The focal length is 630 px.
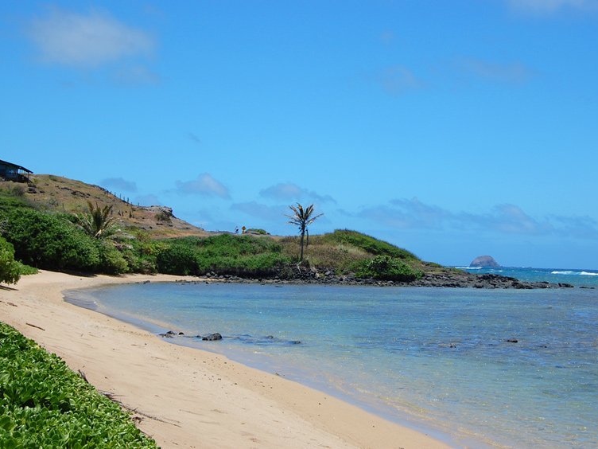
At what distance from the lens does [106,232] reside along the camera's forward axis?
46.5 meters

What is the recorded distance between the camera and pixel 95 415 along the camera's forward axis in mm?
5342

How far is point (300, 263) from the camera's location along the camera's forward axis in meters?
56.3

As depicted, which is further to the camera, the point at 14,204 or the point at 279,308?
the point at 14,204

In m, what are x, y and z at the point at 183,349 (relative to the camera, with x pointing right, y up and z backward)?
(-2.58, -2.79, -14.13)

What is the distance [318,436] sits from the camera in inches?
313

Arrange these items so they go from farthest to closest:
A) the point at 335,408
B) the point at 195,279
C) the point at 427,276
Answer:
the point at 427,276
the point at 195,279
the point at 335,408

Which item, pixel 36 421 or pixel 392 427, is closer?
pixel 36 421

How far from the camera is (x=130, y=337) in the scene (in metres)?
14.3

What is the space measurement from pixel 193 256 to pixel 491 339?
35.7m

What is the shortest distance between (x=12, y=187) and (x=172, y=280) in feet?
115

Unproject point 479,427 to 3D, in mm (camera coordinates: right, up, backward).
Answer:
(2710, -3044, -9419)

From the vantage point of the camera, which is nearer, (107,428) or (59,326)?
(107,428)

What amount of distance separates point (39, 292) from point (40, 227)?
15498 millimetres

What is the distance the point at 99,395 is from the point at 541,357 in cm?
1327

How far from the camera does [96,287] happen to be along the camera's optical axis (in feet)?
110

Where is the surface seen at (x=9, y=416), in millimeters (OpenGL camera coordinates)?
(-2061, -1366, -4536)

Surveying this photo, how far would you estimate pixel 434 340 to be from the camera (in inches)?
760

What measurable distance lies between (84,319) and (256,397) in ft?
25.3

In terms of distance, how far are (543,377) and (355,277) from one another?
43.1m

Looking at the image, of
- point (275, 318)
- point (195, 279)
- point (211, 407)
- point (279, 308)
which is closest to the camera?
point (211, 407)

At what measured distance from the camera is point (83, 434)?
4604 millimetres

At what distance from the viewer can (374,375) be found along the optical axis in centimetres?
1320
